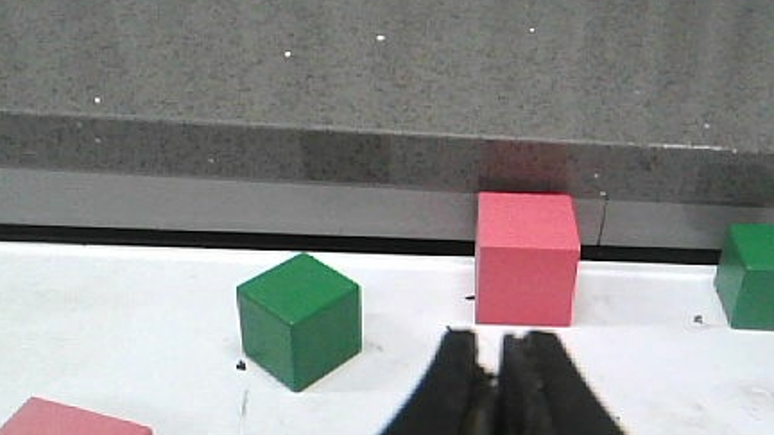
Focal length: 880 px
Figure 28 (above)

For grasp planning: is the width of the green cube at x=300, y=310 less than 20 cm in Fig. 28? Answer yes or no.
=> yes
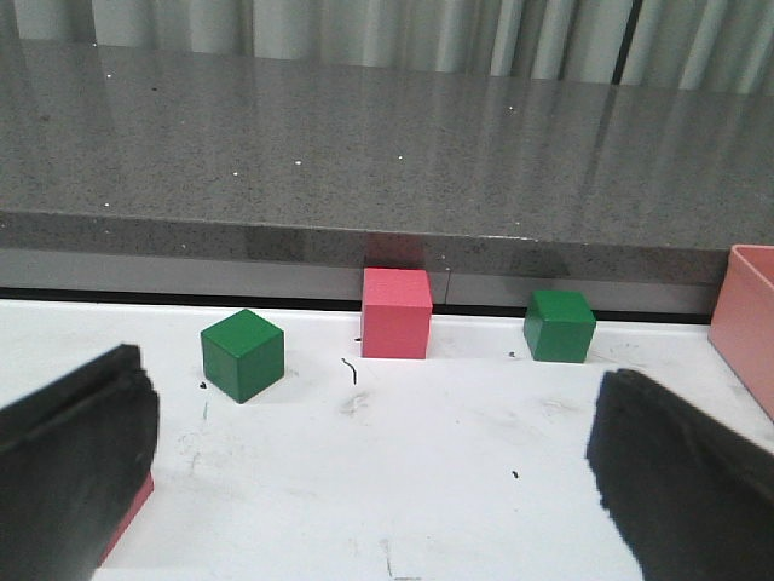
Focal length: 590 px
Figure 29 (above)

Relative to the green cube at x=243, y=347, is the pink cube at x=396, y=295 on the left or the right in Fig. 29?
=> right
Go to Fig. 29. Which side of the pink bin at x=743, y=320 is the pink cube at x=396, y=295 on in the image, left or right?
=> left
